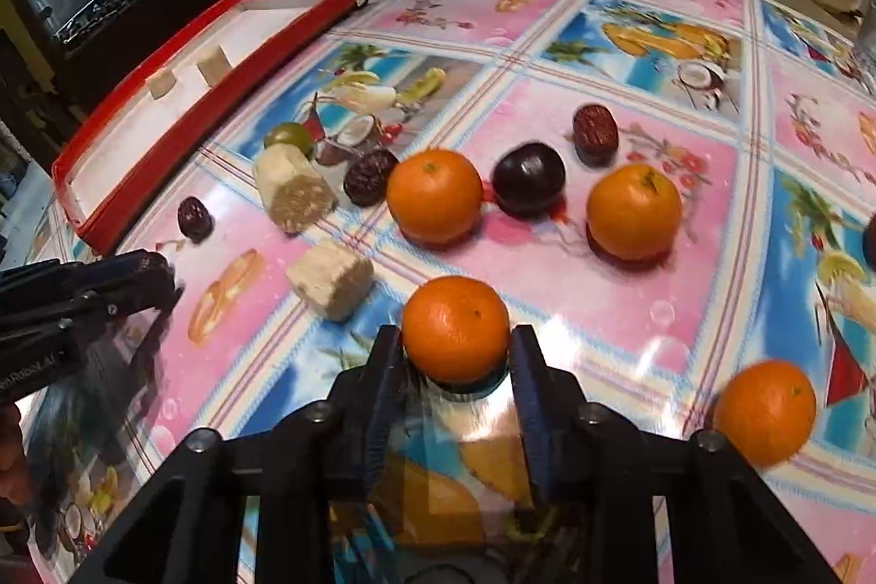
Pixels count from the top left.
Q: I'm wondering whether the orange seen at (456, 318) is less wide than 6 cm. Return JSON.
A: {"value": true}
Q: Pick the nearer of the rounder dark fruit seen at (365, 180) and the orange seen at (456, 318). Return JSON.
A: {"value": "orange"}
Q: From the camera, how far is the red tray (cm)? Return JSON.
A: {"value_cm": 26.3}
